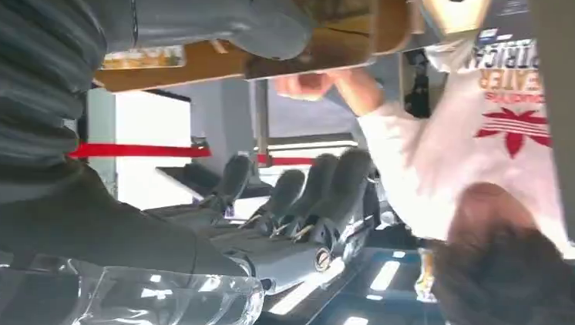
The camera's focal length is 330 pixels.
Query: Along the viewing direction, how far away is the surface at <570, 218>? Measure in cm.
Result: Along the camera's viewing axis, the surface at <570, 218> is 17.4 centimetres out.
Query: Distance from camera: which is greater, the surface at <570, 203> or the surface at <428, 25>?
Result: As for the surface at <570, 203> and the surface at <428, 25>, the farther away is the surface at <428, 25>.
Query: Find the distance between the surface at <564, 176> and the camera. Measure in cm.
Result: The estimated depth of the surface at <564, 176> from the camera is 18.2 centimetres.
